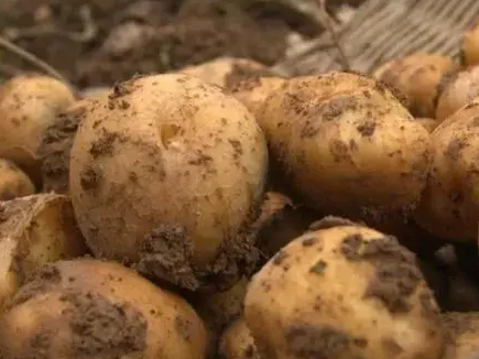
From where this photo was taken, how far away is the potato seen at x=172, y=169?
About 47.3 centimetres.
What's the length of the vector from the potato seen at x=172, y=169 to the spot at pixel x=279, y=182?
About 5.7 centimetres.
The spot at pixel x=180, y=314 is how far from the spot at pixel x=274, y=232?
About 5.7 centimetres.
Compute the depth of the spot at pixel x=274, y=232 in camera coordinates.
About 51.1 centimetres.
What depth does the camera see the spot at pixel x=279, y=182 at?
About 51.9 centimetres.
